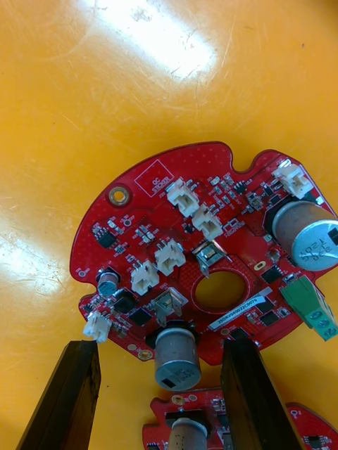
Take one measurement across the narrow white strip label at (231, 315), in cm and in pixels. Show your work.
Real span ≈ 2.7 cm
Opposite edges: (210, 328), (271, 291)
Span in pixels = √((271 − 210)² + (328 − 291)²) = 71 px
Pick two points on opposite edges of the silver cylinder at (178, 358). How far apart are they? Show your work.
Real span ≈ 1.5 cm
Opposite edges: (155, 360), (197, 358)
Span in pixels = √((197 − 155)² + (360 − 358)²) = 42 px
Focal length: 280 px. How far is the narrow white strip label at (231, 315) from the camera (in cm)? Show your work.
Depth = focal length × real span ÷ span in pixels = 280 × 2.7 ÷ 71 = 10.6 cm
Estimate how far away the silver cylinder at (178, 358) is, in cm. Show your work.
Depth = focal length × real span ÷ span in pixels = 280 × 1.5 ÷ 42 = 10.0 cm
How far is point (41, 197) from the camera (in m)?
0.100
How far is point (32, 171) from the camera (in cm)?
9.8
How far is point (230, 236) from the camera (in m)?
0.090
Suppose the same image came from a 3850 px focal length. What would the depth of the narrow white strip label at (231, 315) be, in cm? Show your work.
Depth = focal length × real span ÷ span in pixels = 3850 × 2.7 ÷ 71 = 146.4 cm
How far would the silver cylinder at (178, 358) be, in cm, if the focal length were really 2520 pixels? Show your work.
Depth = focal length × real span ÷ span in pixels = 2520 × 1.5 ÷ 42 = 90.0 cm
